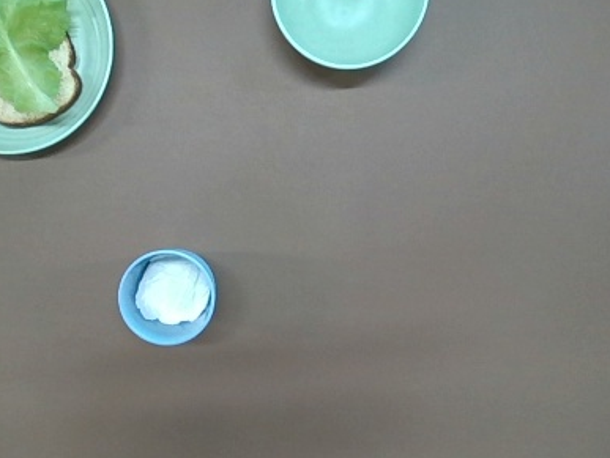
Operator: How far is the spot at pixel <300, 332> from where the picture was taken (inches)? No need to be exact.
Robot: About 24 inches.
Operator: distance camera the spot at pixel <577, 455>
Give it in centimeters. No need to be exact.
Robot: That's 63 centimeters.
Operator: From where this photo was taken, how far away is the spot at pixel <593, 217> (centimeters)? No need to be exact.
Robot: Its depth is about 62 centimeters.
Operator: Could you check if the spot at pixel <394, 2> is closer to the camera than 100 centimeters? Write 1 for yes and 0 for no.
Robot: 1
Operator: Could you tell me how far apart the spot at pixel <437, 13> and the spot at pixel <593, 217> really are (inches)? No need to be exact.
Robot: Somewhere around 10 inches.
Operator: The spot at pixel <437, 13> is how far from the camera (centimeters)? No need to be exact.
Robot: That's 60 centimeters.
